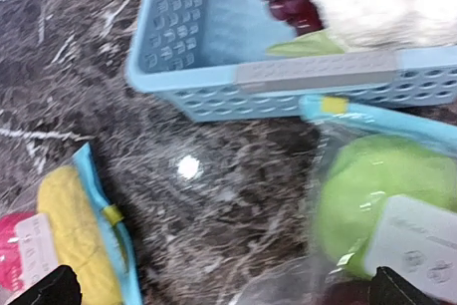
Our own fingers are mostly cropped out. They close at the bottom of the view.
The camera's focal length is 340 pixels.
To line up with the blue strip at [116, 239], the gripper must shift left.
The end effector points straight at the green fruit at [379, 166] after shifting 0.068 m right and 0.008 m up.
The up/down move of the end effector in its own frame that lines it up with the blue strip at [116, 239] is 0.079 m down.
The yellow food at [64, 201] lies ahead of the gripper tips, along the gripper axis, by 0.114 m.
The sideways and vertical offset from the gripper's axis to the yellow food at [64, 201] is 0.117 m left and 0.065 m down.
